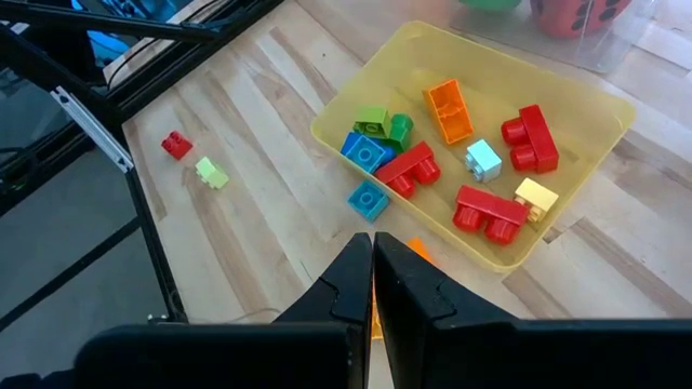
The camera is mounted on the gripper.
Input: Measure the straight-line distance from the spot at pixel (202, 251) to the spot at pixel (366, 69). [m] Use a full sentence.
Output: The estimated distance from the spot at pixel (366, 69) to the spot at pixel (202, 251) is 0.303 m.
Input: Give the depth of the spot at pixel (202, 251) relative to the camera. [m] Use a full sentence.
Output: In camera coordinates, the spot at pixel (202, 251) has a depth of 0.451 m.
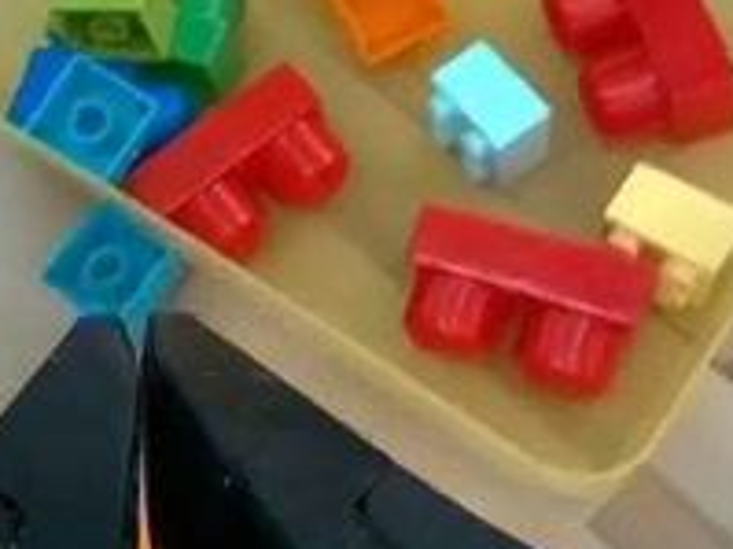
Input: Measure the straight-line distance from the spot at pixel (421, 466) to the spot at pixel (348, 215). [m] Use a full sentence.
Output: The estimated distance from the spot at pixel (348, 215) to the spot at pixel (421, 466) is 0.082 m.
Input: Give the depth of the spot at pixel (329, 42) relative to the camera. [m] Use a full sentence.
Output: In camera coordinates, the spot at pixel (329, 42) has a depth of 0.424 m.
